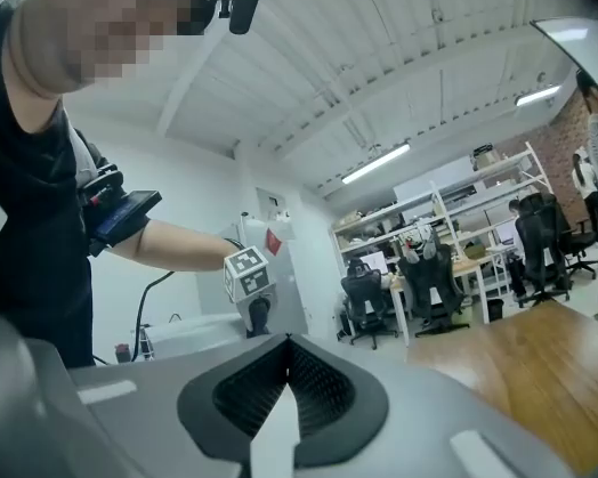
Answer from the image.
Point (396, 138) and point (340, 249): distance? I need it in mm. 2176mm
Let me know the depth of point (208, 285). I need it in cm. 102.6cm
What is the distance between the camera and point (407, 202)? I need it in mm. 2487mm
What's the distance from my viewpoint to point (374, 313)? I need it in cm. 194.3cm
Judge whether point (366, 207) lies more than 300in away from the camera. no
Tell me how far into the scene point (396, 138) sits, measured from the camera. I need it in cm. 248.1cm
